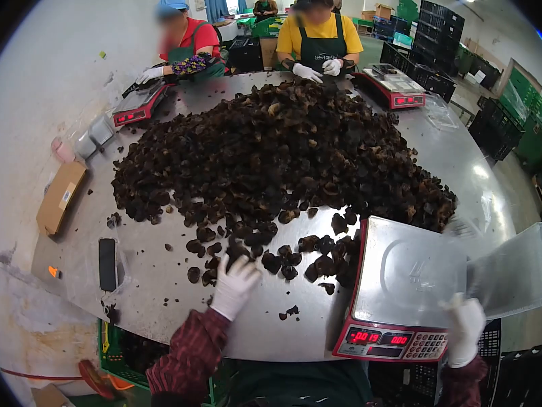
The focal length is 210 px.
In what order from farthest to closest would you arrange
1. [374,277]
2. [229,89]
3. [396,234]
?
[229,89] > [396,234] > [374,277]

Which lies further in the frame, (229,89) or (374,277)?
(229,89)

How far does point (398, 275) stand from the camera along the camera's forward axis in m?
0.34

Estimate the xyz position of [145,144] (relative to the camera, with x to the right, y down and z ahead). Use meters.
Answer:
(-0.489, -0.233, 0.680)

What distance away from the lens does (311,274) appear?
0.46m

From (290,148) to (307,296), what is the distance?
38.7cm

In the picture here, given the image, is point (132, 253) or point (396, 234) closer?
point (396, 234)

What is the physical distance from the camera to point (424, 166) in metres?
0.70

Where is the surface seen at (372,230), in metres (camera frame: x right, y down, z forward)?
(0.213, 0.055, 0.397)

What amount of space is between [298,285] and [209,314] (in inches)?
8.48

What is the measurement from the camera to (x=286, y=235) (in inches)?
20.73

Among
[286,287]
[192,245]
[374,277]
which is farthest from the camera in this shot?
[192,245]

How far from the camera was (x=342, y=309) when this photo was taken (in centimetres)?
41.7

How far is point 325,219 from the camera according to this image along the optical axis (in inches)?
21.35

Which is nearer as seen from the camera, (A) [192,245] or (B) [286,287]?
(B) [286,287]

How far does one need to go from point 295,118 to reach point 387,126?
44.0cm

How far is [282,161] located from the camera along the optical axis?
587mm

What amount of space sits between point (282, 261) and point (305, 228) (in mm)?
113

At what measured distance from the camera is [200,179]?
60.3 centimetres

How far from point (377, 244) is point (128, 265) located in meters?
0.68

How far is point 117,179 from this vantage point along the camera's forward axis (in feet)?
2.31

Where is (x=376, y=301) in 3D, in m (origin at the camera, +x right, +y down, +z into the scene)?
(0.197, 0.180, 0.321)

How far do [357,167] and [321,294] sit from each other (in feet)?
1.12
